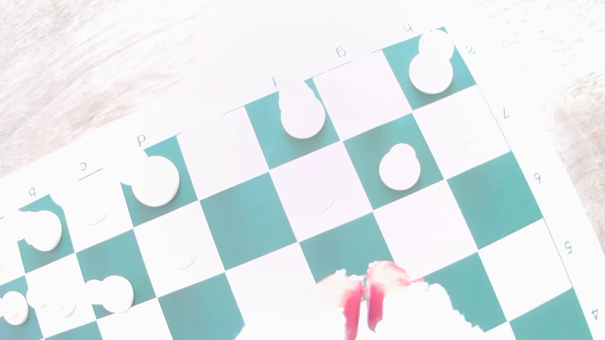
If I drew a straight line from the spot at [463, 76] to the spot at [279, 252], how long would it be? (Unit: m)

~0.128 meters

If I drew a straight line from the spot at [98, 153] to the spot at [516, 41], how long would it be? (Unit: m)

~0.234 meters

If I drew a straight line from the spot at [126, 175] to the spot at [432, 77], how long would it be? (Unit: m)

~0.164 meters

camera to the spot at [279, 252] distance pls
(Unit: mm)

It's 271 millimeters away.

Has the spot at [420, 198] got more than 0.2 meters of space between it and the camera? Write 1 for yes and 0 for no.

1

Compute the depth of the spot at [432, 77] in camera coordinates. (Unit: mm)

It's 284 millimeters away.

